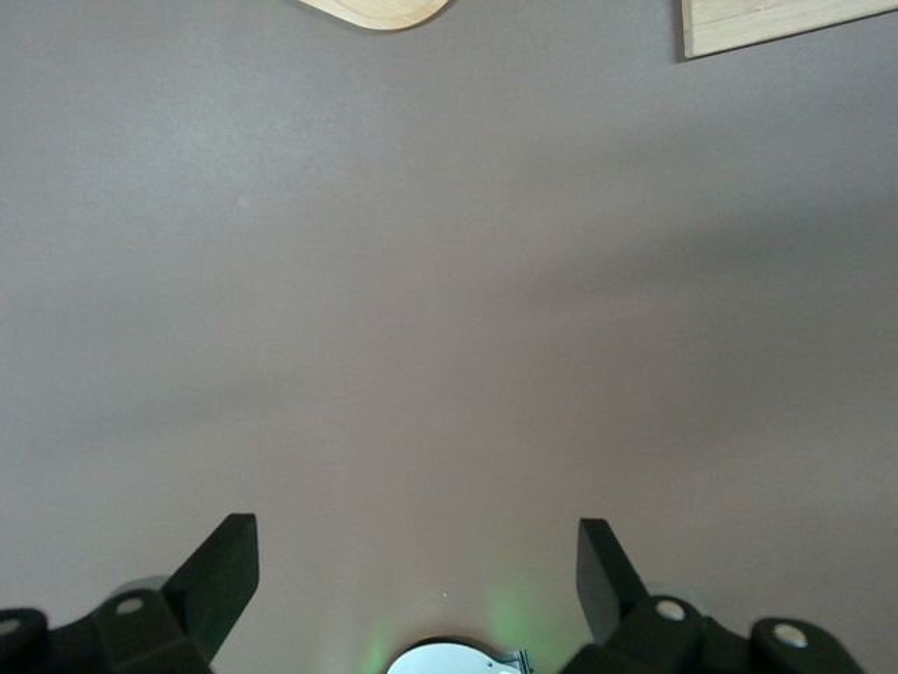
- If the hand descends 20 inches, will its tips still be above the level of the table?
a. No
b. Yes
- a
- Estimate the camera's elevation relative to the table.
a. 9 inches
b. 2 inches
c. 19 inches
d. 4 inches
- c
